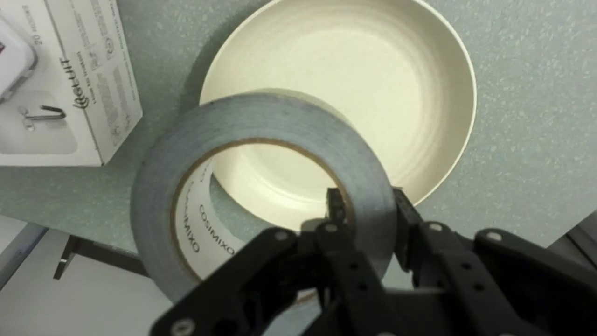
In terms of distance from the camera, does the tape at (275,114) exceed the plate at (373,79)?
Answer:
no
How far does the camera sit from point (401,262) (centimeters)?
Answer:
15.0
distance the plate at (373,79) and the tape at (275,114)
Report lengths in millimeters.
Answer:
210
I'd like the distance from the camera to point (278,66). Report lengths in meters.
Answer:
0.312
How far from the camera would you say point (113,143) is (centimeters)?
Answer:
28.0
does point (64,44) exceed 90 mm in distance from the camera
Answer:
yes
